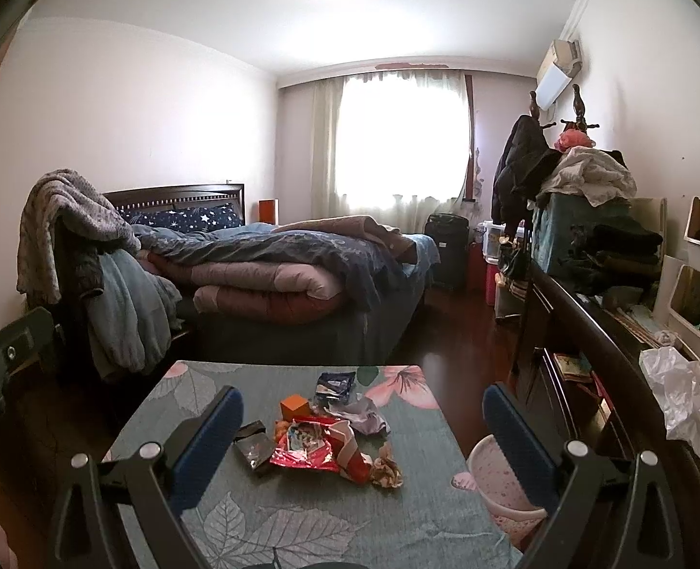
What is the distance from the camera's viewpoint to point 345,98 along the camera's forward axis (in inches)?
120.50

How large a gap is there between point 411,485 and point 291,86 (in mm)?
4217

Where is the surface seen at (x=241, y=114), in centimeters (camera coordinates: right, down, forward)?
(-124.9, -194.3, 283.1)

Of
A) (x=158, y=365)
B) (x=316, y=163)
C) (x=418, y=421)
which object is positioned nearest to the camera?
(x=418, y=421)

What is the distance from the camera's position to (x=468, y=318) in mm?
2221

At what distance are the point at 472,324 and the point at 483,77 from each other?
268.6 cm

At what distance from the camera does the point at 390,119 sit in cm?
295.8

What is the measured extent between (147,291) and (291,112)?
3.43m

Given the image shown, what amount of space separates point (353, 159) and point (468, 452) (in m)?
3.12

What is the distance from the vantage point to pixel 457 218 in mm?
2765

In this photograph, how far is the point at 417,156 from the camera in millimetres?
2973

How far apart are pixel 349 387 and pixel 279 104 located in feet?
13.03

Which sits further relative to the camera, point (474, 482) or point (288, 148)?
point (288, 148)

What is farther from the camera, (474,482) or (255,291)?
(255,291)

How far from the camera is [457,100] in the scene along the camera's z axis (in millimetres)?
2636

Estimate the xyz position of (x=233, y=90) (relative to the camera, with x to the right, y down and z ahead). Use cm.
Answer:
(-130.7, -216.6, 259.8)

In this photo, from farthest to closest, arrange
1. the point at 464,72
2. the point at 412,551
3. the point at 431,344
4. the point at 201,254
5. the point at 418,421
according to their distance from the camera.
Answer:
the point at 464,72
the point at 431,344
the point at 201,254
the point at 418,421
the point at 412,551

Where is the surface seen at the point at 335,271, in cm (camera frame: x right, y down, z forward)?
(-3.9, -3.4, 79.5)

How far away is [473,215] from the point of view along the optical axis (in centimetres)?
292.3

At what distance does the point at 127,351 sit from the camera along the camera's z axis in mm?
634

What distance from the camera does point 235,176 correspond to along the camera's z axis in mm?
2972

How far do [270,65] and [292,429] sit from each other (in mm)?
3846

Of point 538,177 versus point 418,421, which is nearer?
point 418,421
